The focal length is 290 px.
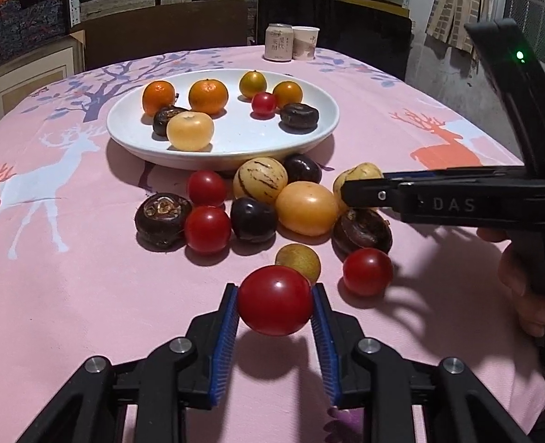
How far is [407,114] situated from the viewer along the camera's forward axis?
40.1 cm

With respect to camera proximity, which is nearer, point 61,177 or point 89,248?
point 89,248

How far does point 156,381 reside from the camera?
0.061m

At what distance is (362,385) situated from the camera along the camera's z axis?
0.064 m

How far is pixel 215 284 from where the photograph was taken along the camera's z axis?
16.5 centimetres

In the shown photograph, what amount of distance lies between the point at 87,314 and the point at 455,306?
0.769 feet

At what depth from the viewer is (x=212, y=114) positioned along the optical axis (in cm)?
31.7

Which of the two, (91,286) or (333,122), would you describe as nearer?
(91,286)

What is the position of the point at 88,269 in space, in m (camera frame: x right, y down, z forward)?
(-0.122, 0.032, 0.159)

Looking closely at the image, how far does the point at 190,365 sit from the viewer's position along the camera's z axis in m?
0.072

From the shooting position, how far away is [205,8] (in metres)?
1.076

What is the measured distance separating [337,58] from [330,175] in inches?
22.03

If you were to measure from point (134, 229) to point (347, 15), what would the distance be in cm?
160.0

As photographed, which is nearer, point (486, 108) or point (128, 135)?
point (128, 135)

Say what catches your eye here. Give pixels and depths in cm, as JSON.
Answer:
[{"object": "paper cup", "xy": [304, 42], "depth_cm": 57.8}, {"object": "can", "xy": [279, 42], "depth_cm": 55.2}, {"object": "red tomato", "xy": [276, 301], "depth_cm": 10.6}, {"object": "white oval plate", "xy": [231, 144], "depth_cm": 27.1}]

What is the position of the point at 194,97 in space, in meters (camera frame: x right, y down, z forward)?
(-0.089, -0.142, 0.295)

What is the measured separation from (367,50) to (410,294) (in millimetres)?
1678

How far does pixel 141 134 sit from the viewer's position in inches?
10.88
